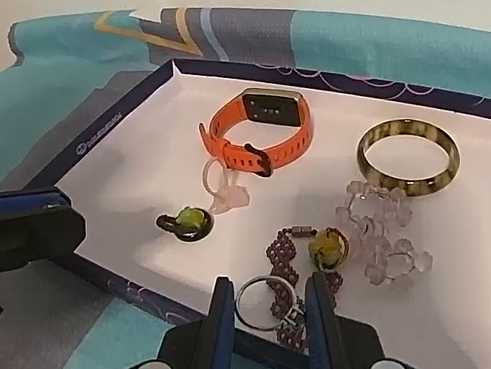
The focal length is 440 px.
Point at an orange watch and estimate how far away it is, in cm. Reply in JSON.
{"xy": [270, 107], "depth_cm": 29.3}
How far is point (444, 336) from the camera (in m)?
0.173
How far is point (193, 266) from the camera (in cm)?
22.4
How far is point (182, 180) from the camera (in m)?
0.273
